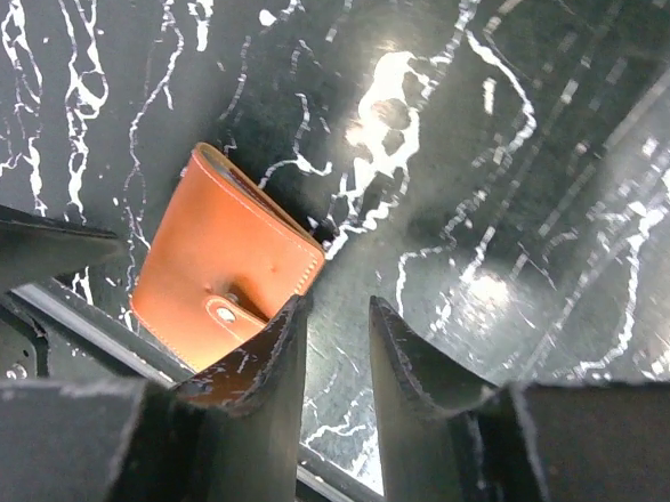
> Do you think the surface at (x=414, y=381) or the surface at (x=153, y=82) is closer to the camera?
surface at (x=414, y=381)
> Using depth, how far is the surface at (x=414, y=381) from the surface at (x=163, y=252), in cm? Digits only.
17.5
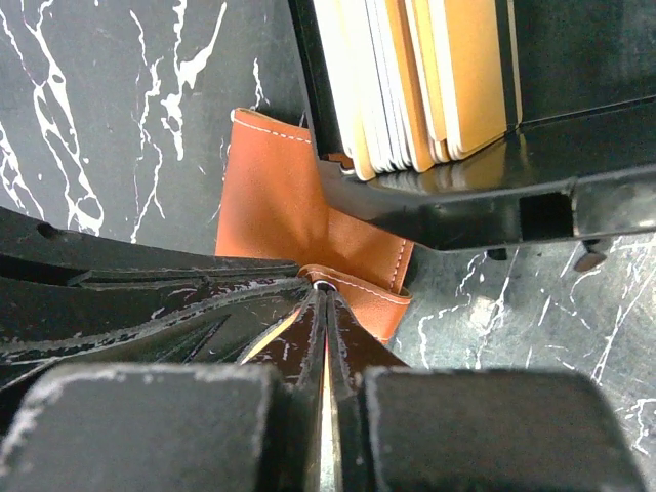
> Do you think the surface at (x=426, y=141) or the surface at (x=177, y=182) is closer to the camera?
surface at (x=426, y=141)
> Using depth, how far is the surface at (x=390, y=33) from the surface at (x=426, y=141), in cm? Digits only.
2.5
